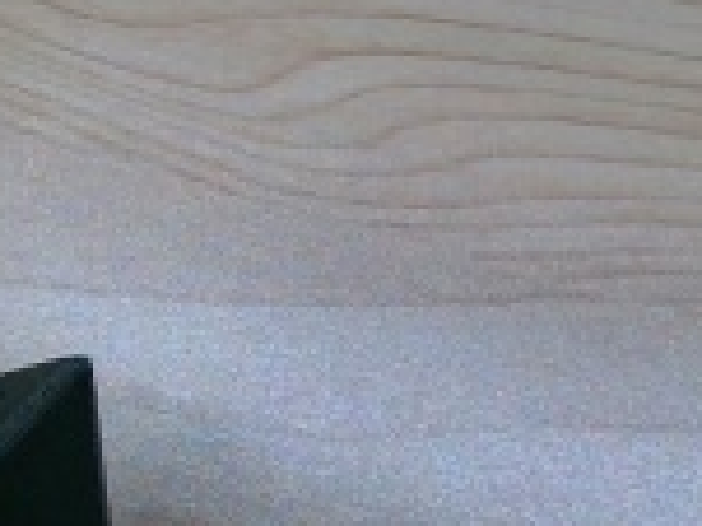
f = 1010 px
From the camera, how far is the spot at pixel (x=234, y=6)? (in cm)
Maybe 14.1cm.
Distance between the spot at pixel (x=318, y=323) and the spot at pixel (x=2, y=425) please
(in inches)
Approximately 1.7in.
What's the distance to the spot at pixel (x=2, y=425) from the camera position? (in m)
Roughly 0.075m from the viewpoint.
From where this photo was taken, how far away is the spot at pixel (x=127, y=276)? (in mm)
Estimated at 118mm.
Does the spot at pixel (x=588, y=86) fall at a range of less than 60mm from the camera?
no
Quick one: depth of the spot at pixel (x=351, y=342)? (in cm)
Its depth is about 11.1cm.
